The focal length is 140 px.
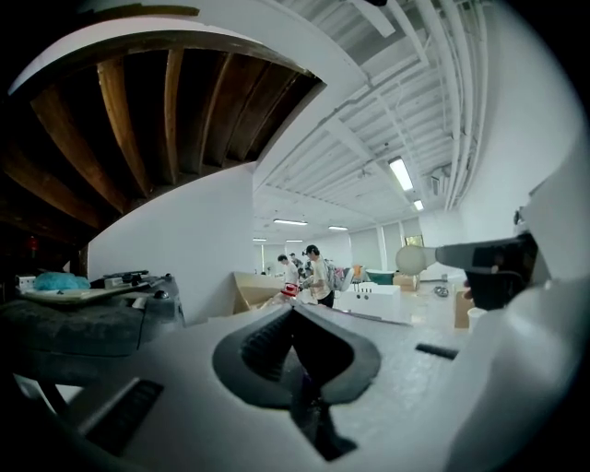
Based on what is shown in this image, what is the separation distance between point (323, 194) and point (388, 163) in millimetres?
1674

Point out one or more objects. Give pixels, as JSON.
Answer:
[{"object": "scoop", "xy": [417, 260]}]

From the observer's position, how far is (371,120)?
1.170 metres

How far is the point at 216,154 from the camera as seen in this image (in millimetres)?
1145

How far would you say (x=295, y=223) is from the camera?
4273 millimetres

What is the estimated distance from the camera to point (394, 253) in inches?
181.06

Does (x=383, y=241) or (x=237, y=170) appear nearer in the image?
(x=237, y=170)

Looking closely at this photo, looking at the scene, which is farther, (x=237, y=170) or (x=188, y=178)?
(x=237, y=170)

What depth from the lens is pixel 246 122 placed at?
0.991m

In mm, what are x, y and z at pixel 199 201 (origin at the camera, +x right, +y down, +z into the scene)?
(-944, -354, 1243)

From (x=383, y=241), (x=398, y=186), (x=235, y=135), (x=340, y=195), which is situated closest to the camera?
(x=235, y=135)

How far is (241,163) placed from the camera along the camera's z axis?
1.499 meters

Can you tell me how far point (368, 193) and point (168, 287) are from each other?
3.726 meters

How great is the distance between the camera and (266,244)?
654.0 centimetres

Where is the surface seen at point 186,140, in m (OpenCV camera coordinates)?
(-0.792, -0.718, 0.770)

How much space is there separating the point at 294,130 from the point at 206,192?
1076 mm

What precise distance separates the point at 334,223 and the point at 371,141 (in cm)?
394.2

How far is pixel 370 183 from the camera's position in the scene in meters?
2.586
